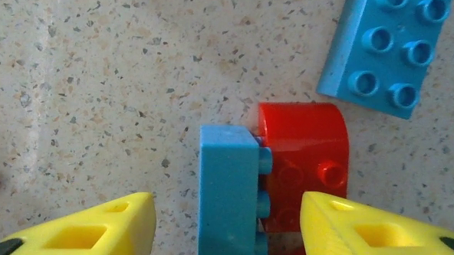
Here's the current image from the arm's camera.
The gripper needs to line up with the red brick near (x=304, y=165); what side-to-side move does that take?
right: 29 millimeters
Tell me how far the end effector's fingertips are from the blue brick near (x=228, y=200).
4 millimeters
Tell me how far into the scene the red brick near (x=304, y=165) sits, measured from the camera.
110 millimeters
